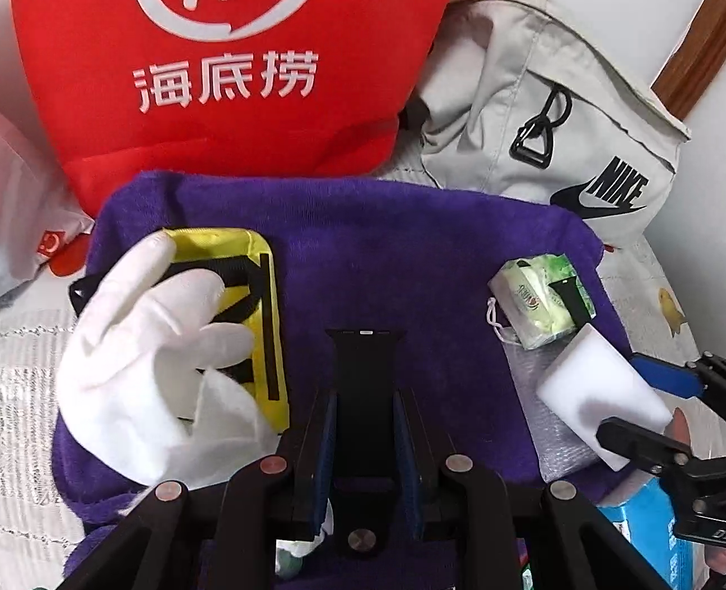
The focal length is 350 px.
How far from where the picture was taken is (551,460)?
16.6cm

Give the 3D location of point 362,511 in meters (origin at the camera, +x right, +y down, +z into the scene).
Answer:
(0.000, 0.075, 0.103)

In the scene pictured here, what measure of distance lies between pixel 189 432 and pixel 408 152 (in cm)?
27.7

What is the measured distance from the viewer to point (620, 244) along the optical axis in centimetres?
31.3

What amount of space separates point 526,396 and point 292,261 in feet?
0.534

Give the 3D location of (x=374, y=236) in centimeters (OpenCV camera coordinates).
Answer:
(0.7, -3.7, 21.7)

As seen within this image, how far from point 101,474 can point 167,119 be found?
0.175 m

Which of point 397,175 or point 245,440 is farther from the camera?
point 397,175

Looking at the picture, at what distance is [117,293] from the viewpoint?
0.100 m

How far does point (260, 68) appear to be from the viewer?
0.142 m

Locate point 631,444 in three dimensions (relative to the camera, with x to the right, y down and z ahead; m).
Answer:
(0.128, 0.069, 0.115)

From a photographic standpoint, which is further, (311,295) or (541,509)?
(311,295)

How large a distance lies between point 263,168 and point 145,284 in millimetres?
119

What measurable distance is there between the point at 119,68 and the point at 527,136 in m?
0.252

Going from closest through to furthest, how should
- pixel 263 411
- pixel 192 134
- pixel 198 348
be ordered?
1. pixel 198 348
2. pixel 263 411
3. pixel 192 134

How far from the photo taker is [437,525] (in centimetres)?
6.4

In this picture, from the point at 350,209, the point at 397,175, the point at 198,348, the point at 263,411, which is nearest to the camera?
the point at 198,348

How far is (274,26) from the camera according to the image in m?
0.123

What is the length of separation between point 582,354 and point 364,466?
141 millimetres

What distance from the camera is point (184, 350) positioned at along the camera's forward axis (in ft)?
0.286

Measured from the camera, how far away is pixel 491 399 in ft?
0.603

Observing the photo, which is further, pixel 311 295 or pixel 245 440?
pixel 311 295

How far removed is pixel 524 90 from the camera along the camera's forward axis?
18.8 cm
